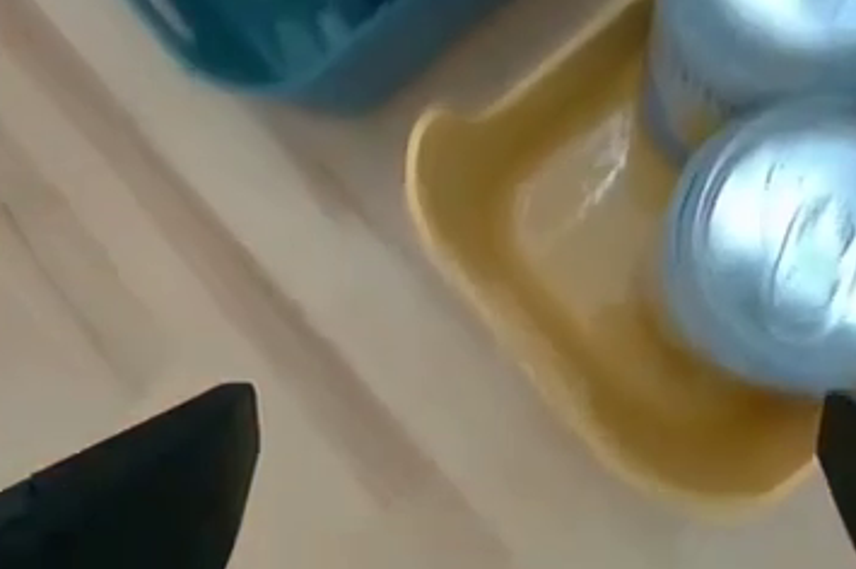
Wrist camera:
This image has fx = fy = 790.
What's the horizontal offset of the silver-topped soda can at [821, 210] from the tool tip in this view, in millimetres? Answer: About 64 mm right.
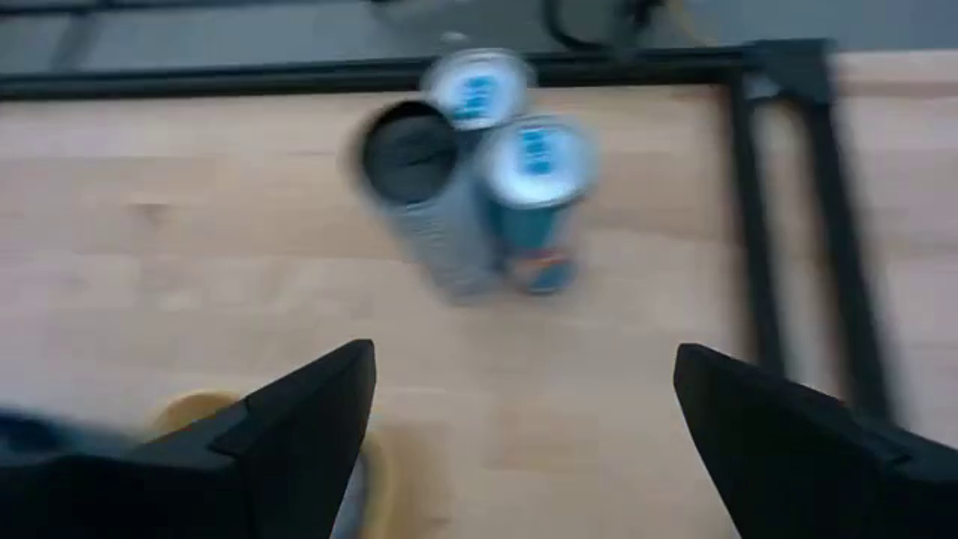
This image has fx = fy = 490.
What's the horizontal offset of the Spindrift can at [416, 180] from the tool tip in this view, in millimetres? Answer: About 39 mm left.
